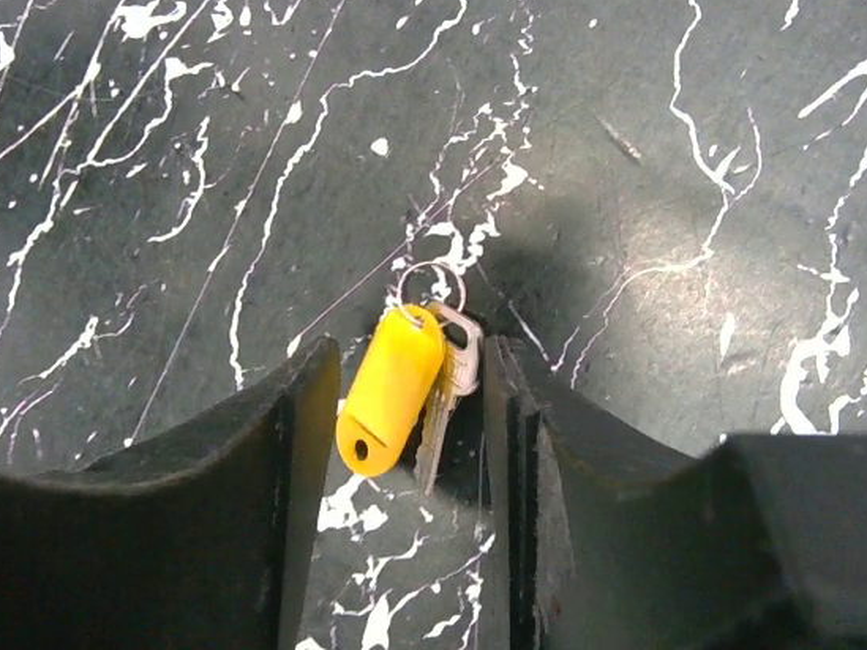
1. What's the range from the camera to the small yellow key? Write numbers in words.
Sixteen centimetres.
